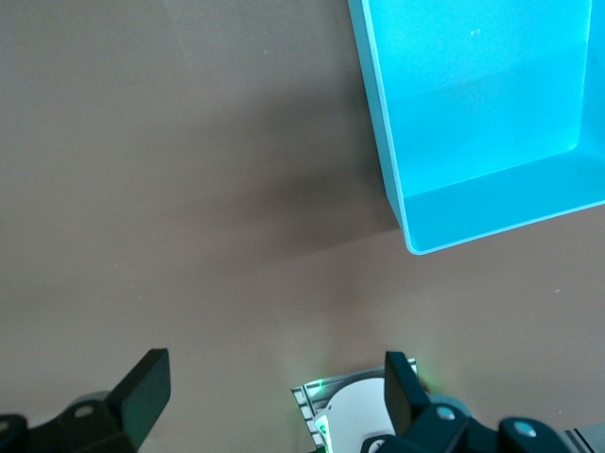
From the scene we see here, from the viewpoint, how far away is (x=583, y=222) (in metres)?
0.459

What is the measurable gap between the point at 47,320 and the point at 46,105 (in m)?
0.283

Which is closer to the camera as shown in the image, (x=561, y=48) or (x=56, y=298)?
(x=561, y=48)

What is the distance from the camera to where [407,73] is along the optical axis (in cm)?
35.8

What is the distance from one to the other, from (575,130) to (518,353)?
35.0 centimetres

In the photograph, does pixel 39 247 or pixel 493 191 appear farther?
pixel 39 247

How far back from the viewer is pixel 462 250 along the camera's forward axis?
466 millimetres

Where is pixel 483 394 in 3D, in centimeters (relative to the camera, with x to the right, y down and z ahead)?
(30.1, 28.0, 60.9)

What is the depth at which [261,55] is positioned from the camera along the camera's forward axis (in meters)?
0.343

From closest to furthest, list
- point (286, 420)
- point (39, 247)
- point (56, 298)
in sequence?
point (39, 247) → point (56, 298) → point (286, 420)

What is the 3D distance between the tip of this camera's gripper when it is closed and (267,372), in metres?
0.417

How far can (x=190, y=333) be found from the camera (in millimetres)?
500

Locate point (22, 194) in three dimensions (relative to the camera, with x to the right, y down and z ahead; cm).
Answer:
(-30.4, -3.6, 39.0)

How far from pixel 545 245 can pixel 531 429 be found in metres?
0.457

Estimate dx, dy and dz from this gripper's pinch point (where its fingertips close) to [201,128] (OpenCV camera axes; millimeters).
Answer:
(-94, -161, 207)

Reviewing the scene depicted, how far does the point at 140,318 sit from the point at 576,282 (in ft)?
1.965

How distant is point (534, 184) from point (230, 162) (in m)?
0.316

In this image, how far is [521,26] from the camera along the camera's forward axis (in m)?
0.346

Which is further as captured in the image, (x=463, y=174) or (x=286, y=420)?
(x=286, y=420)

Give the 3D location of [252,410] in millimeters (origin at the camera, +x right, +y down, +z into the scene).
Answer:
(-84, 295, 587)

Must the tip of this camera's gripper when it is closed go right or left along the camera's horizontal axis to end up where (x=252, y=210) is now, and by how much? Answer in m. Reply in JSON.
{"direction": "left", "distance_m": 0.048}

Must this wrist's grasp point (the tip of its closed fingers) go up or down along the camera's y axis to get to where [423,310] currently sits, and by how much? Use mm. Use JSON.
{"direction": "down", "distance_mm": 57}

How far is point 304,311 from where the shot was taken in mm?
496

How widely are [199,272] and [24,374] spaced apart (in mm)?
314

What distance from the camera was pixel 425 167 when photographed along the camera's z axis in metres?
0.406

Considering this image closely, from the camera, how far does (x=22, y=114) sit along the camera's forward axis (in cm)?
35.2

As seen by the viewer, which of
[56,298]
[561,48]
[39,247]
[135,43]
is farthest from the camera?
[56,298]
